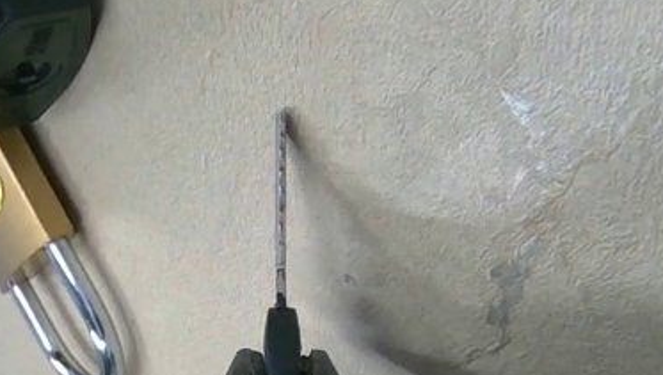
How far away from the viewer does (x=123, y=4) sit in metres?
0.171

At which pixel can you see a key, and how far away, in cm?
(279, 203), 15.5 cm

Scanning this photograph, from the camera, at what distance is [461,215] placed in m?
0.124

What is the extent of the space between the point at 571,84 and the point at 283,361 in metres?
0.061

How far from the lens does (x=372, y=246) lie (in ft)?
0.464

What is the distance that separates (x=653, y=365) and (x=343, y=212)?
59 millimetres

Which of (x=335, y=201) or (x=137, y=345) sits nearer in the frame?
(x=335, y=201)

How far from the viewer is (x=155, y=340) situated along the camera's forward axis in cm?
22.1

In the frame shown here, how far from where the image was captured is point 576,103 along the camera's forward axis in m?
0.104

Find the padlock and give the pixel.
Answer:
(23, 34)

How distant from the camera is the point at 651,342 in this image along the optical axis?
4.24 inches

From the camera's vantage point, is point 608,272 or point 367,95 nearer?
point 608,272

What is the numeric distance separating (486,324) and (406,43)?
0.047 meters

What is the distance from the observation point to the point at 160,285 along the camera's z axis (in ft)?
0.675

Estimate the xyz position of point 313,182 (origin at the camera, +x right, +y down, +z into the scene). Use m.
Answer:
(-0.004, -0.001, 0.147)

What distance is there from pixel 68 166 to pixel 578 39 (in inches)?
6.30

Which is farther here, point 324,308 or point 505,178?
point 324,308

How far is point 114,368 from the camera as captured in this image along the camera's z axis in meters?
0.229

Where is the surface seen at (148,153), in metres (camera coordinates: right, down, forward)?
(-0.044, -0.008, 0.187)
